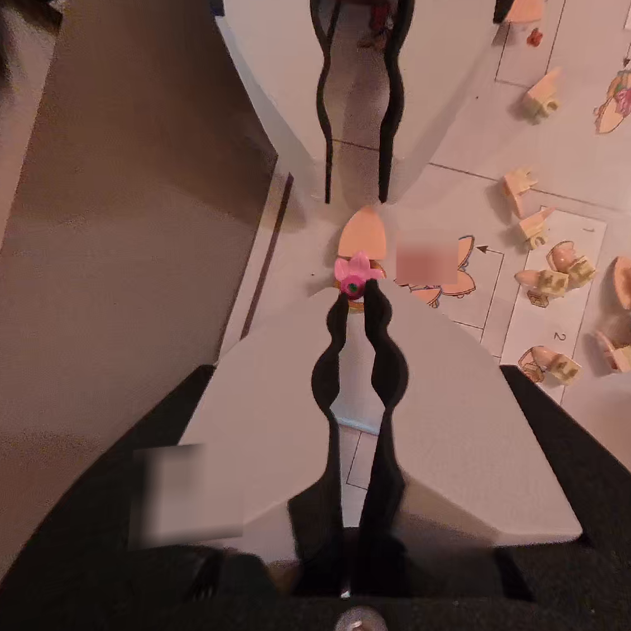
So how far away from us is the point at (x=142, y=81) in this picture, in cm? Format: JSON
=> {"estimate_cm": 18.0}
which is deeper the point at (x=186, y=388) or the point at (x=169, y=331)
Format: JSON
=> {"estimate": "point at (x=169, y=331)"}
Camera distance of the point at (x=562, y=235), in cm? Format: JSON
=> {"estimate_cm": 15.2}
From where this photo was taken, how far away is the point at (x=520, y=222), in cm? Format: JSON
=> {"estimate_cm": 15.4}
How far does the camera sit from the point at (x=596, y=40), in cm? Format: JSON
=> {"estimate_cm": 15.4}
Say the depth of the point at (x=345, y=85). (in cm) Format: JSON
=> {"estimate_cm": 16.7}
